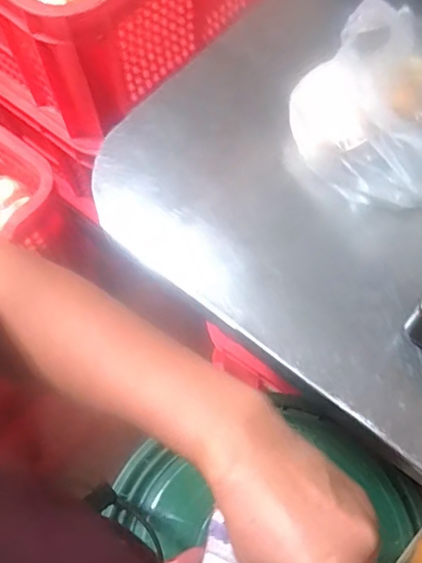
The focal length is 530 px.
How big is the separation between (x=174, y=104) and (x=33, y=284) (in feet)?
1.078

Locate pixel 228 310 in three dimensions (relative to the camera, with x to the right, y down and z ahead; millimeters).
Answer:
(17, 28, 483)

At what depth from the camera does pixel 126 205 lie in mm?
519

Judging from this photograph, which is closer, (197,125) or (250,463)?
(250,463)

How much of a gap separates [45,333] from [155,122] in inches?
12.92

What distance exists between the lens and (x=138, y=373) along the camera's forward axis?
0.931 feet

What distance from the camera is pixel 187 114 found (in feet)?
1.890

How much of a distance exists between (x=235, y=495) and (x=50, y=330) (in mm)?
135

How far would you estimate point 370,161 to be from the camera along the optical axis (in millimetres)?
482

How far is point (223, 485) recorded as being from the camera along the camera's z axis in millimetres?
250

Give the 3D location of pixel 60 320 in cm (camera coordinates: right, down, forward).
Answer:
(-8.2, 2.3, 30.0)

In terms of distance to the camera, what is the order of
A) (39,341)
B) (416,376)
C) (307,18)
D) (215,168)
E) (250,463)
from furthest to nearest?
(307,18) > (215,168) > (416,376) > (39,341) > (250,463)

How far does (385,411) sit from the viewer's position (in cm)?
41.7

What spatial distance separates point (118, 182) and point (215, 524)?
1.142 feet

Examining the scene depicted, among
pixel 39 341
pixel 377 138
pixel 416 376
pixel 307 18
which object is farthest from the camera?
pixel 307 18

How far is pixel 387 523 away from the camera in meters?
0.639

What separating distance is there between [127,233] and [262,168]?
151 millimetres

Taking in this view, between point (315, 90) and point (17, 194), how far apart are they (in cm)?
43.2

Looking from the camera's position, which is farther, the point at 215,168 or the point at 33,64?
the point at 33,64

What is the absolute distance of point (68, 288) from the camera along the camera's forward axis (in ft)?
1.021

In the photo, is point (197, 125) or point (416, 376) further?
point (197, 125)

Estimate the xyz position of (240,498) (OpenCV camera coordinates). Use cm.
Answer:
(1.4, 10.6, 24.5)

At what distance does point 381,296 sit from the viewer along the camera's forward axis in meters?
0.472
